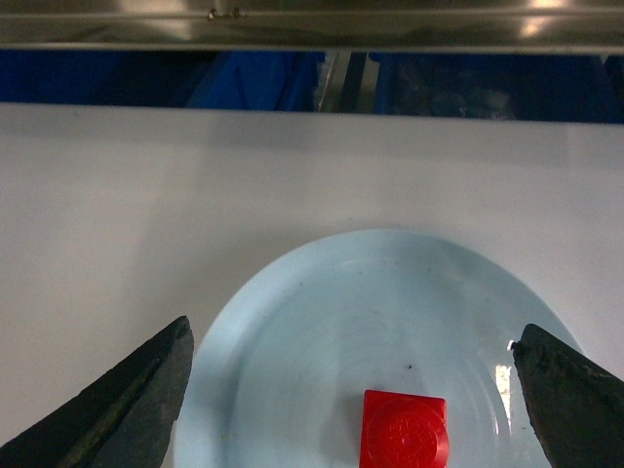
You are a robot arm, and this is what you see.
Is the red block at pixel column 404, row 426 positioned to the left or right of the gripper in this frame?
right
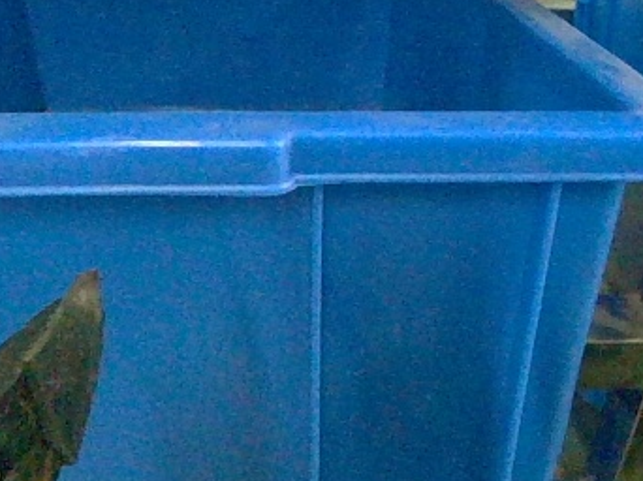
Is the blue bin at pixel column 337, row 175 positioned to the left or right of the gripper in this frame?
left
